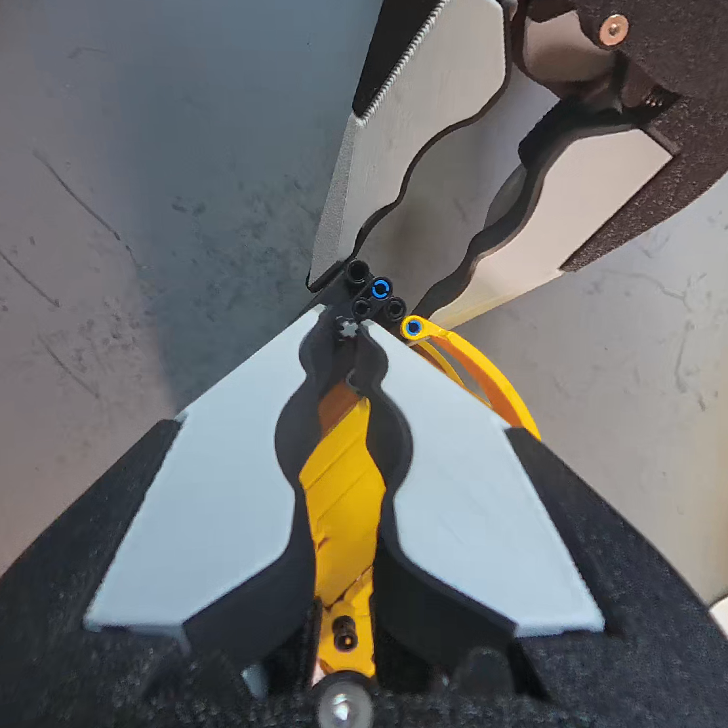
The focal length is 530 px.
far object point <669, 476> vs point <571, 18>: point <669, 476>
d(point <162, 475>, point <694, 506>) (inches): 12.5
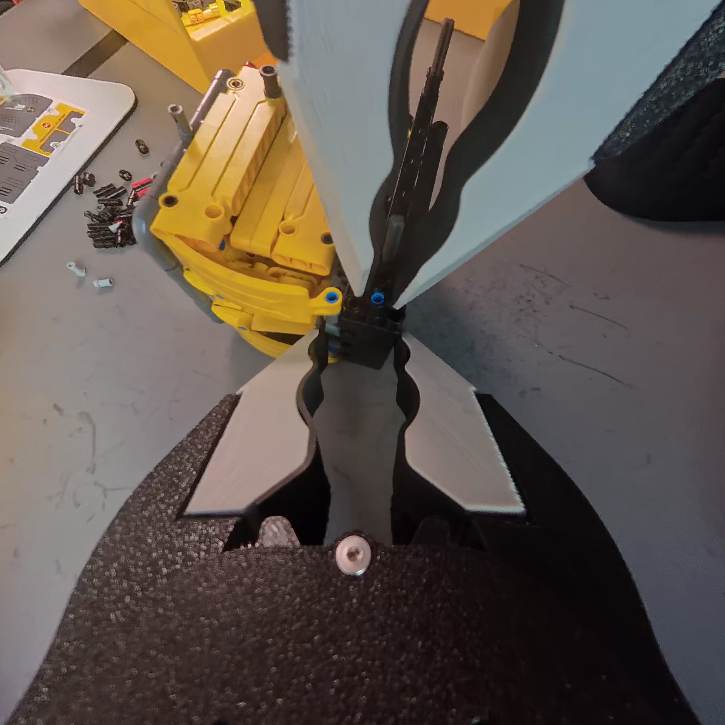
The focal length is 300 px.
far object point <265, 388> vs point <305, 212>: point <305, 212>
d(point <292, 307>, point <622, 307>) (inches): 8.1
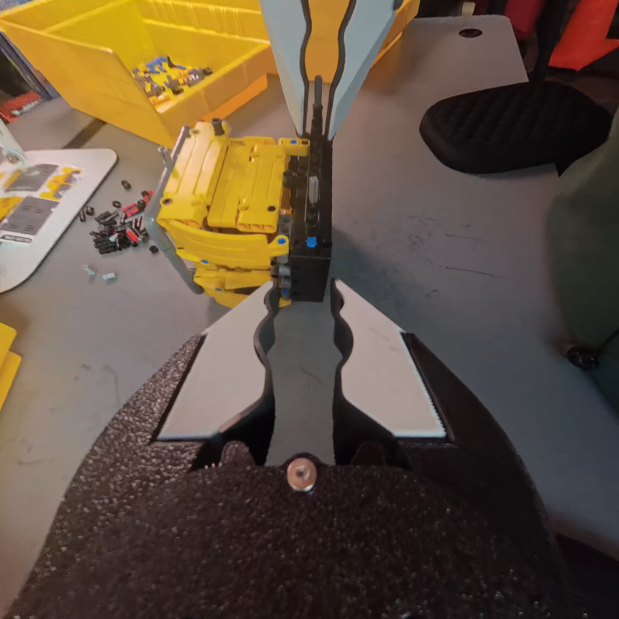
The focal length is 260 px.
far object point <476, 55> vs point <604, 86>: point <604, 86>
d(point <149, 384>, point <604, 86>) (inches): 106.7
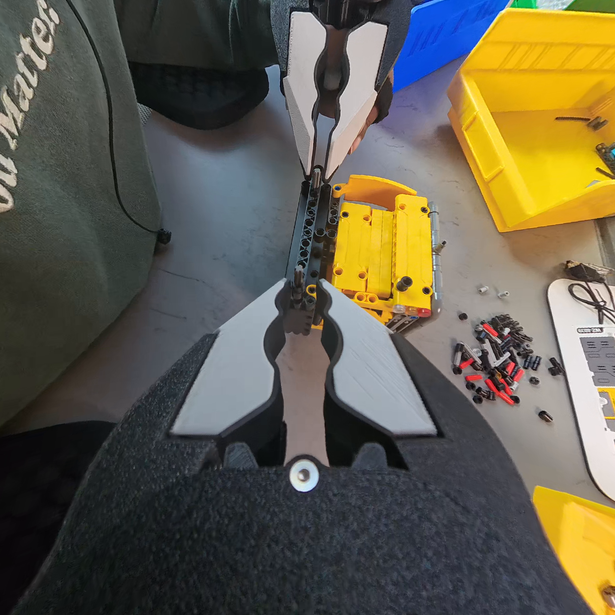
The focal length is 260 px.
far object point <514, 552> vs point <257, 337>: point <257, 337>
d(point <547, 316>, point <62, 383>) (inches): 18.6
